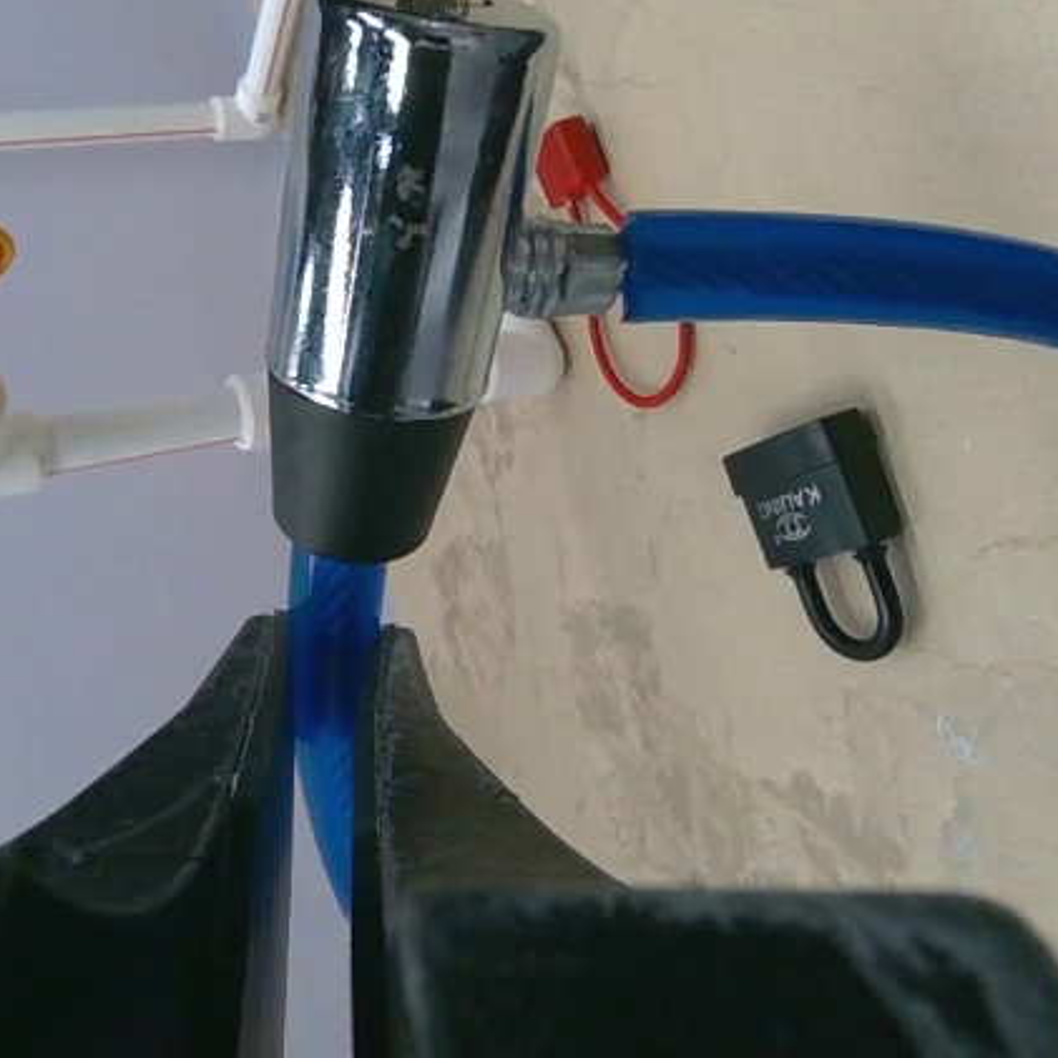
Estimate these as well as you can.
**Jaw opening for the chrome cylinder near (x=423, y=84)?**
~21 mm

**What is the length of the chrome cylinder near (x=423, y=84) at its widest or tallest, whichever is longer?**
~37 mm

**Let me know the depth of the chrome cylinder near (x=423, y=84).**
~91 mm

